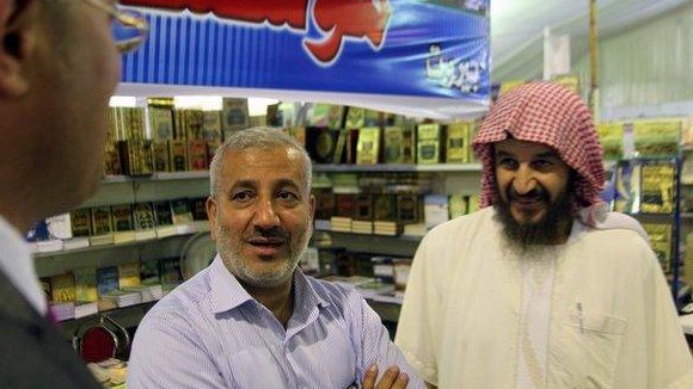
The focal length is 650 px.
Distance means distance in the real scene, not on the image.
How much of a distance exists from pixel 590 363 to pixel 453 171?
11.0ft

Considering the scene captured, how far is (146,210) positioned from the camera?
444cm

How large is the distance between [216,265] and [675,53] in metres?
8.77

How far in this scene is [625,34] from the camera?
9.21m

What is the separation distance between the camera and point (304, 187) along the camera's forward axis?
1.68 m

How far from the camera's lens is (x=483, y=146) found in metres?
2.16

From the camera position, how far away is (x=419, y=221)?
5054 mm

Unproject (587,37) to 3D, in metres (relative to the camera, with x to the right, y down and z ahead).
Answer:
(3.23, -2.11, 8.75)

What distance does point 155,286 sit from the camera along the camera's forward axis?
4.50m

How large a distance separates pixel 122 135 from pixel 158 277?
3.45 ft

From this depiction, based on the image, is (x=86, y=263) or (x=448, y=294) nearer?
(x=448, y=294)

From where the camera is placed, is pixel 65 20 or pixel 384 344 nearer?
pixel 65 20

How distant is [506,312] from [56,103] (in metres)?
1.71

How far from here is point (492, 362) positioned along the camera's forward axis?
1976 mm

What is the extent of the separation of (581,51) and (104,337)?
7.90m

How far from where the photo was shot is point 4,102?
48 centimetres

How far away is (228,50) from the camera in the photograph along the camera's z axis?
213cm

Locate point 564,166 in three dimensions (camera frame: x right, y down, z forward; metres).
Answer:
(0.68, -0.09, 2.02)

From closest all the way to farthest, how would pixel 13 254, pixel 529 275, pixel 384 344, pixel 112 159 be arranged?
pixel 13 254
pixel 384 344
pixel 529 275
pixel 112 159

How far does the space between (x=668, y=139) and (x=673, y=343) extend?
2.42 metres

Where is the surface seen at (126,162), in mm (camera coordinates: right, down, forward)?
(-1439, -206, 4218)

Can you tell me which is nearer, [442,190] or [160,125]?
[160,125]

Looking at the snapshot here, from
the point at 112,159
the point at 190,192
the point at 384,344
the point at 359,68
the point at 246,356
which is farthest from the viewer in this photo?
the point at 190,192
